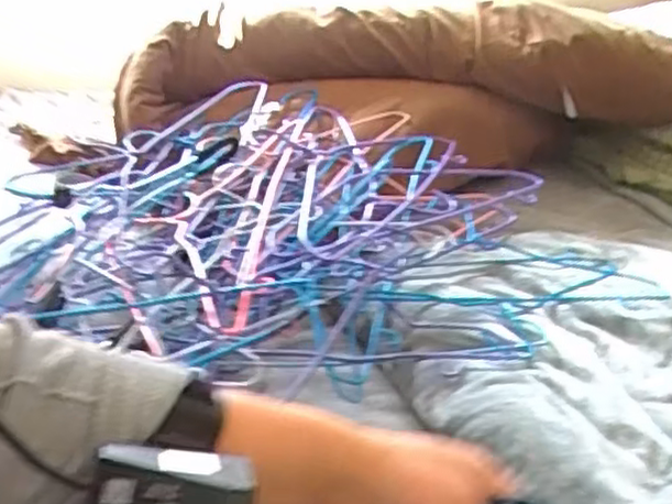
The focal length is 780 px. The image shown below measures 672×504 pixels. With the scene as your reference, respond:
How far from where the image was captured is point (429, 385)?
0.79m

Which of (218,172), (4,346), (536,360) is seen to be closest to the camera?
(4,346)

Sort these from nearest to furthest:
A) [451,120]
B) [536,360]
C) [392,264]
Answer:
[536,360], [392,264], [451,120]

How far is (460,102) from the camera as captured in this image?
1.11 metres

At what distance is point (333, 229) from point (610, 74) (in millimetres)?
531

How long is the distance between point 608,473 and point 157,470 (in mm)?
435

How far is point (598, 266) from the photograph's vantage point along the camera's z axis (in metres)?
1.00

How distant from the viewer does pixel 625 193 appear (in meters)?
1.22

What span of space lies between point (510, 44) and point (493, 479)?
2.814ft

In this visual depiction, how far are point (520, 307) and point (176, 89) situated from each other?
0.60m

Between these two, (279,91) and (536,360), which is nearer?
(536,360)

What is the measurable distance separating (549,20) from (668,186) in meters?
0.31

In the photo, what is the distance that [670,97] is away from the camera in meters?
1.16

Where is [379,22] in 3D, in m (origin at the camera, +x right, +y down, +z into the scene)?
(0.065, -0.339, 1.138)

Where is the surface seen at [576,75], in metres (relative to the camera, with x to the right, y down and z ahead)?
(0.362, -0.265, 1.152)

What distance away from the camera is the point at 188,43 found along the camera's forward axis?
1.14m

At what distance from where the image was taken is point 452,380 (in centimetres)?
78.0

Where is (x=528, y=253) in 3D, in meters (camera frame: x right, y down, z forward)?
(0.249, 0.002, 1.004)

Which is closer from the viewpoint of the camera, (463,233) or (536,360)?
(536,360)

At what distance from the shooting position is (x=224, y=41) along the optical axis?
47.74 inches

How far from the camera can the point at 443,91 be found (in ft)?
3.78

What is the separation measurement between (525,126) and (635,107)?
20.4cm

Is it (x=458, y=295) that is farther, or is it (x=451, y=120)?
(x=451, y=120)
